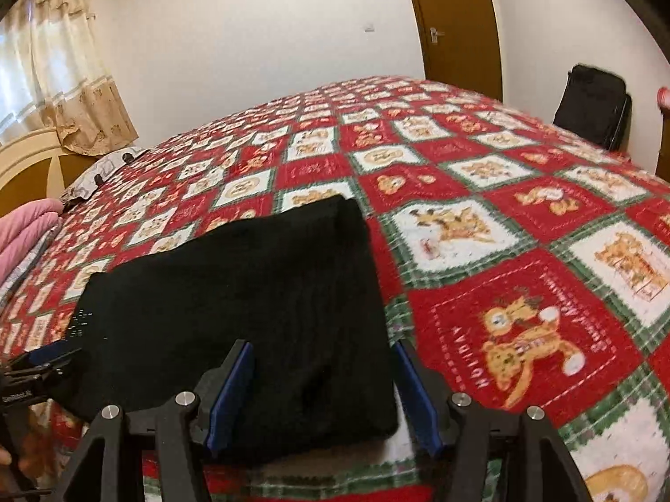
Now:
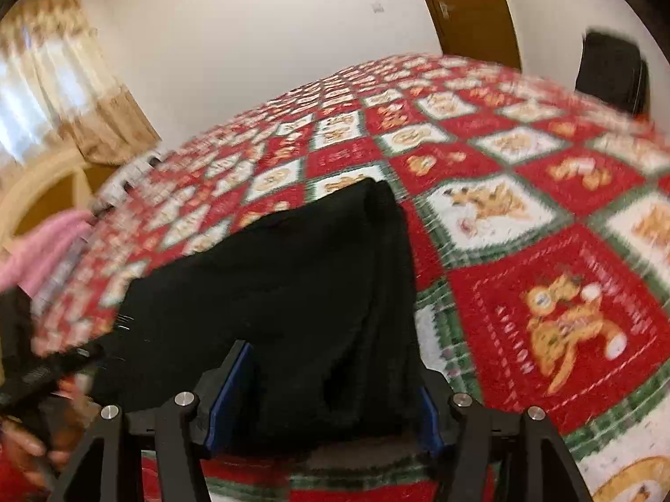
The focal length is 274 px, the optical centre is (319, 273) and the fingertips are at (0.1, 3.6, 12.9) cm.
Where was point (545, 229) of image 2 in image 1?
[508, 252]
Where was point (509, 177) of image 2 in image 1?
[475, 202]
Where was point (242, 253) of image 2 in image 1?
[209, 256]
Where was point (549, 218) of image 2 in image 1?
[512, 242]
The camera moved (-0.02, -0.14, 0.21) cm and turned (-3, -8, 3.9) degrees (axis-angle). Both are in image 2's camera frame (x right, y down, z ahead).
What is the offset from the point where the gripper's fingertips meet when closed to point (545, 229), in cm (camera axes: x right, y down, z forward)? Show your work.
Same point in image 1: (508, 252)
Lens distortion: too large to triangulate
Depth ~ 11.1 cm
Right of the camera ~ 12.5 cm
Down from the camera ~ -2.4 cm
Offset = (right, down, depth) - fingertips = (12.5, -2.4, 11.1) - (0.1, 3.6, 12.9) = (12.4, -6.0, -1.8) cm
Between the fingers? no
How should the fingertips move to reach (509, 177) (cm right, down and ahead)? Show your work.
Same point in image 1: (475, 202)
Lens distortion: too large to triangulate
Depth ~ 16.0 cm
Right of the camera ~ 14.3 cm
Down from the camera ~ -7.2 cm
Offset = (right, down, depth) - fingertips = (14.3, -7.2, 16.0) - (0.1, 3.6, 12.9) = (14.2, -10.8, 3.1) cm
Between the fingers? no
